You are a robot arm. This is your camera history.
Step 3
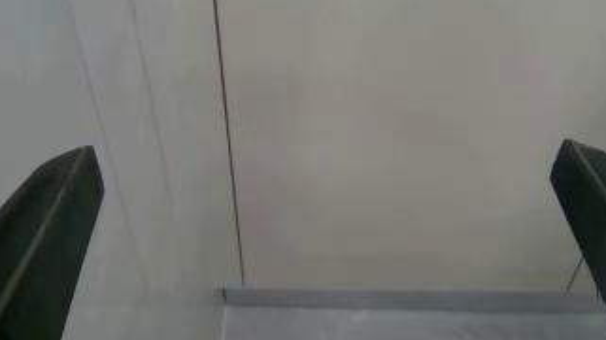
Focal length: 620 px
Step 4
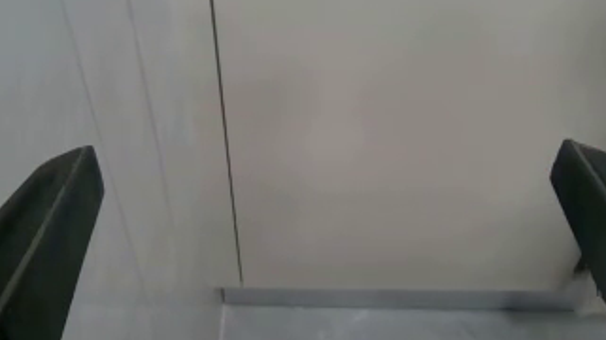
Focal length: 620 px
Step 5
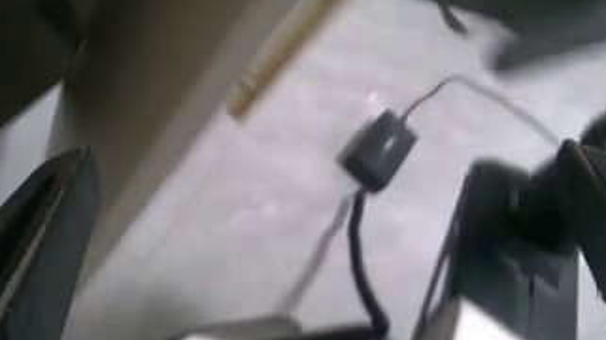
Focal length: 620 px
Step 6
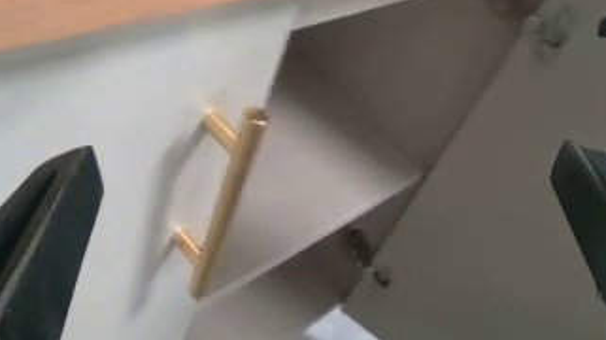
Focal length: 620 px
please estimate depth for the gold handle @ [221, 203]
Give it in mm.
about 320 millimetres
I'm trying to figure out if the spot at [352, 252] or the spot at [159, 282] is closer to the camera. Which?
the spot at [159, 282]
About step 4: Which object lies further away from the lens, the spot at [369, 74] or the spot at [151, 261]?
the spot at [369, 74]
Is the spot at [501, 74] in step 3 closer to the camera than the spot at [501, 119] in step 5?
yes
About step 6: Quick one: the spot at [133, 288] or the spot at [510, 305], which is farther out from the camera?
the spot at [510, 305]
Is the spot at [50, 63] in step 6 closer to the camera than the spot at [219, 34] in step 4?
yes
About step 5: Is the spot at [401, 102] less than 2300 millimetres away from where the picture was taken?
yes
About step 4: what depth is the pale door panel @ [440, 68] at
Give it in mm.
about 535 millimetres
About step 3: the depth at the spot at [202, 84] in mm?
about 532 millimetres
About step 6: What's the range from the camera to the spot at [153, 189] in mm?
about 296 millimetres
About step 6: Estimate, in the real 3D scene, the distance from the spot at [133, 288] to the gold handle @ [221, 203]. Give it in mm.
about 83 millimetres
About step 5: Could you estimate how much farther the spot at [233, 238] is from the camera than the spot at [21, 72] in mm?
about 218 millimetres
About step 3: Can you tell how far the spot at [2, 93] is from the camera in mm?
about 205 millimetres
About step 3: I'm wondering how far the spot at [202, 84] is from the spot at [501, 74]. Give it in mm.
about 259 millimetres
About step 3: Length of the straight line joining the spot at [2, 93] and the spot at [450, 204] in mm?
about 511 millimetres
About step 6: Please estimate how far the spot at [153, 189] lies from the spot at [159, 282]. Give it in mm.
about 104 millimetres
